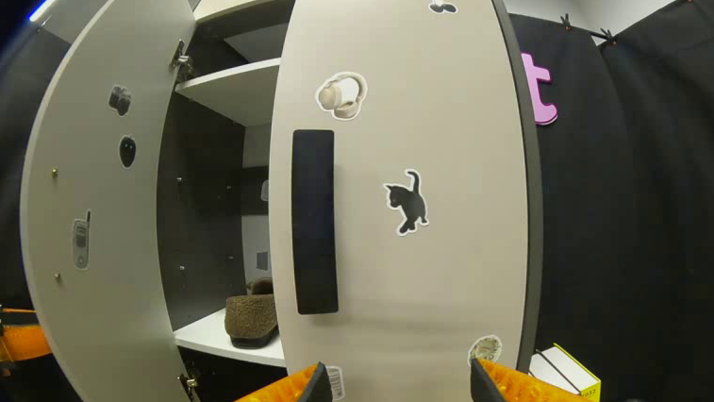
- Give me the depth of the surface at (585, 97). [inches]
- 30.0 inches
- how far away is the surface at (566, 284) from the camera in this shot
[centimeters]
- 68.7 centimeters
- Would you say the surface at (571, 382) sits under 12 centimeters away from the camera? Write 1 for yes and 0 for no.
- 0
